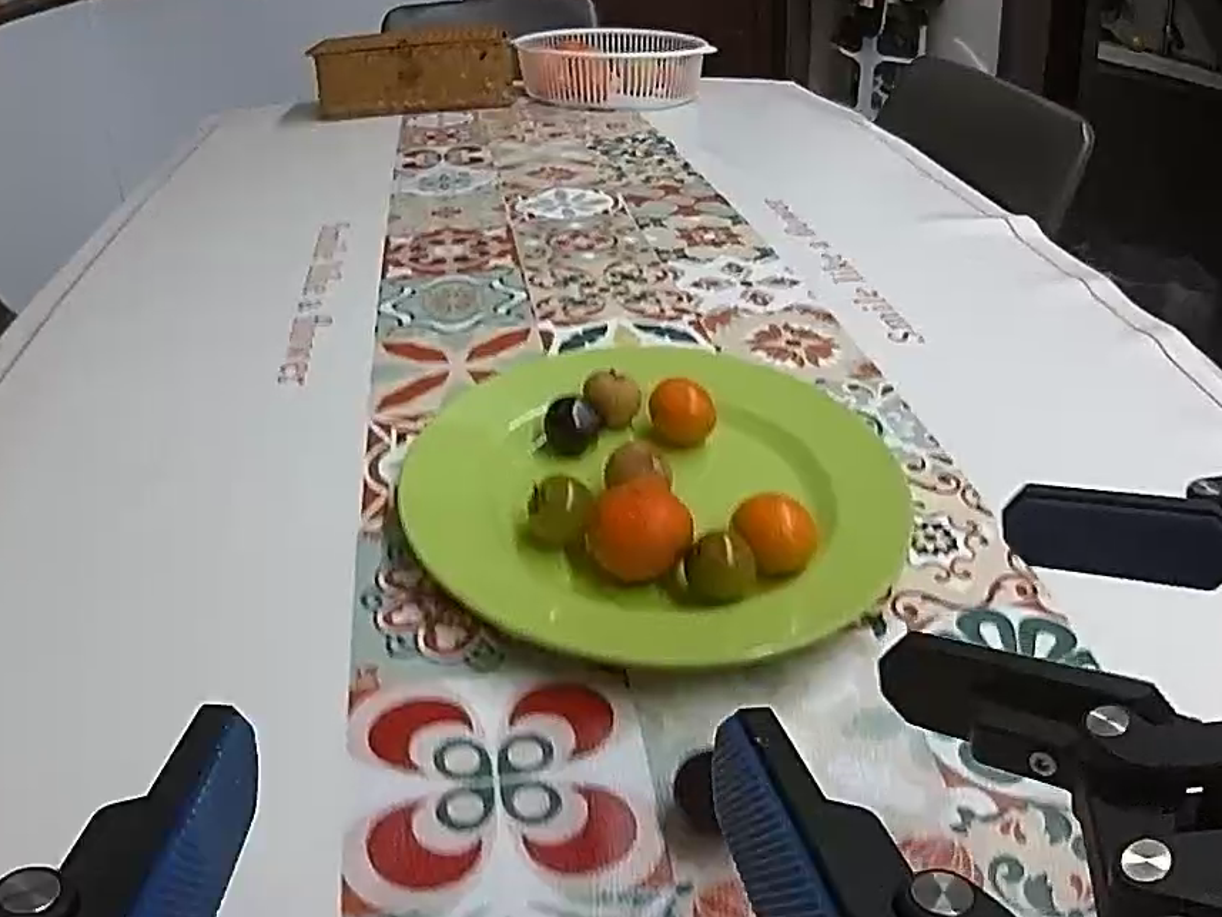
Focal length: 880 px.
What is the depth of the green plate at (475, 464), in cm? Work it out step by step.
Physical span ≈ 21.4 cm
Edge pixels: (398, 492), (910, 522)
Span in the image = √((910 − 398)² + (522 − 492)²) = 513 px
Depth = focal length × physical span ÷ span in the image = 880 × 21.4 ÷ 513 = 36.7 cm
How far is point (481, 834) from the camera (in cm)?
25.7
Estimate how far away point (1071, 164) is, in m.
0.634
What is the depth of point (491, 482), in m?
0.385
